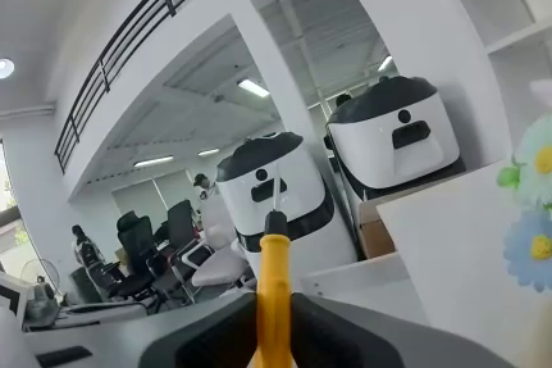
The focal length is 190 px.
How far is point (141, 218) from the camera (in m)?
2.005
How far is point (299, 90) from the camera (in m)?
1.425
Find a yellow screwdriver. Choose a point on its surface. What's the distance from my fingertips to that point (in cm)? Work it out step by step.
Where the fingertips would meet: at (264, 293), depth ≈ 10.7 cm
Yellow screwdriver: at (273, 308), depth ≈ 10.1 cm
Ahead = object depth − fingertip depth = 10.1 − 10.7 = -0.6 cm
Right of the fingertips ≈ 0.5 cm
Down from the fingertips ≈ 0.6 cm
Straight-line distance = √(ahead² + right² + down²) = √((-0.6)² + 0.5² + 0.6²) = 1.0 cm
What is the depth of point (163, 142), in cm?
415.8
